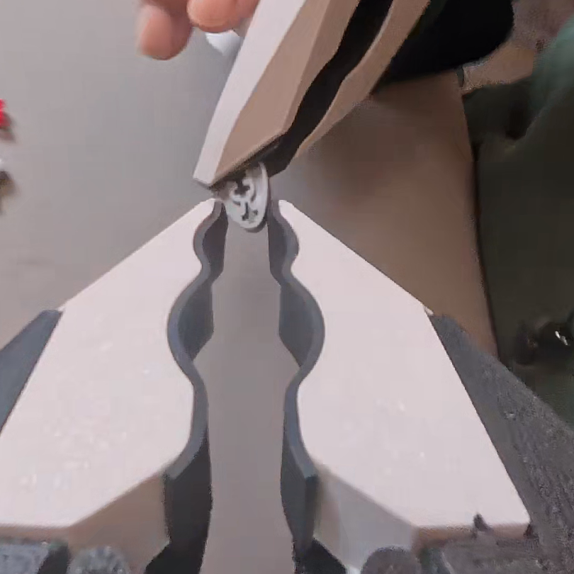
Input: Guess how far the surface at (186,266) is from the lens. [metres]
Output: approximately 0.106 m
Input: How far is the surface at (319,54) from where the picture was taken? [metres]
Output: approximately 0.145 m
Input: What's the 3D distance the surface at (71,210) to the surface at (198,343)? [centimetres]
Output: approximately 11.8 cm
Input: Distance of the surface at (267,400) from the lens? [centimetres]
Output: approximately 22.3 cm
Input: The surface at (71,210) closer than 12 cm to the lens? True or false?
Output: false
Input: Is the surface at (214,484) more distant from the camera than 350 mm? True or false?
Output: false
